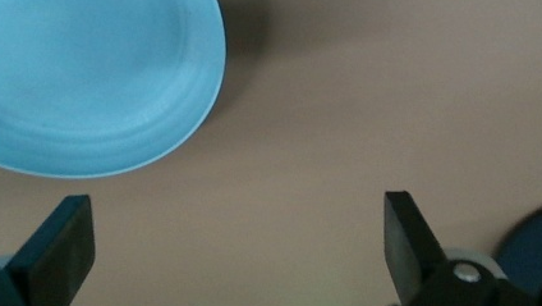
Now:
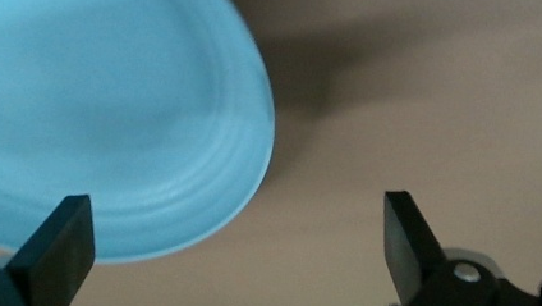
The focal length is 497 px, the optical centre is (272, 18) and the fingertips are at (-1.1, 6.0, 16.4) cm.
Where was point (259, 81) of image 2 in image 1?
[215, 36]
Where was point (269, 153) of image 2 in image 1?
[217, 90]
